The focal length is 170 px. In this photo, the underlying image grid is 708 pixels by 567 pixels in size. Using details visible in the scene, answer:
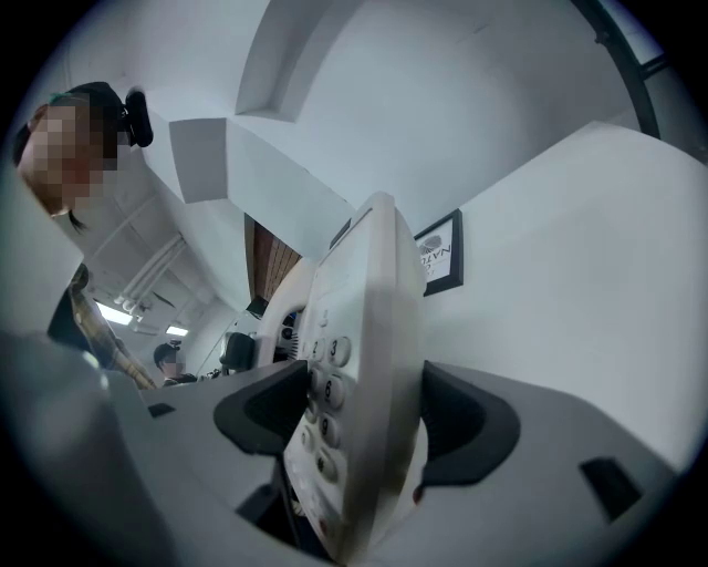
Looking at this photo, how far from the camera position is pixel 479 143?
8.79 inches

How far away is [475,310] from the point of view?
171mm

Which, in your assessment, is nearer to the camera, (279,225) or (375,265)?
(375,265)

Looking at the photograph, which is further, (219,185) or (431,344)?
(219,185)

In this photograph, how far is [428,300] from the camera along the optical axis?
0.247m

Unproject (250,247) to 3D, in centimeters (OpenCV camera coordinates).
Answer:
(-80.1, -24.6, 115.3)

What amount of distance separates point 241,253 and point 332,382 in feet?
4.675

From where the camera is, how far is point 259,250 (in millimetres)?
1303

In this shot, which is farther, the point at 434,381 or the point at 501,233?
the point at 501,233

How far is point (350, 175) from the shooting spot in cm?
38.8

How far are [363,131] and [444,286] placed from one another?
0.359m

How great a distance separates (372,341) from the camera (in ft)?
0.214

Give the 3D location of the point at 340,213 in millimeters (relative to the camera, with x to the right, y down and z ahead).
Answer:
(-45, -202, 489)

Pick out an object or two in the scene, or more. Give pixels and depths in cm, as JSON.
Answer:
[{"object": "round keys", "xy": [329, 387], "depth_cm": 7.2}, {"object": "telephone", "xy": [372, 333], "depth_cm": 6.6}]

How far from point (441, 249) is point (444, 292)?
0.316ft

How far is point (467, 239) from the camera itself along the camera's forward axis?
0.251m

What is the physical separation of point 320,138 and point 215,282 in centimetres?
352.2

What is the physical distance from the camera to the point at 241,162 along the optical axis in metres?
0.458
